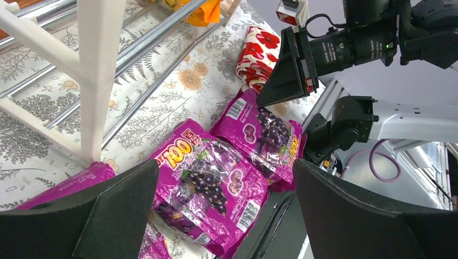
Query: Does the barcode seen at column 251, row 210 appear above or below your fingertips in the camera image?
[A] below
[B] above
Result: [A]
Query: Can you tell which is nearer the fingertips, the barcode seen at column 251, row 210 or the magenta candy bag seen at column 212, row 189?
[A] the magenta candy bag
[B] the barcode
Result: [A]
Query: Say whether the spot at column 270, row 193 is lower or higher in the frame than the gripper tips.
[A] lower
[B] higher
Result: [A]
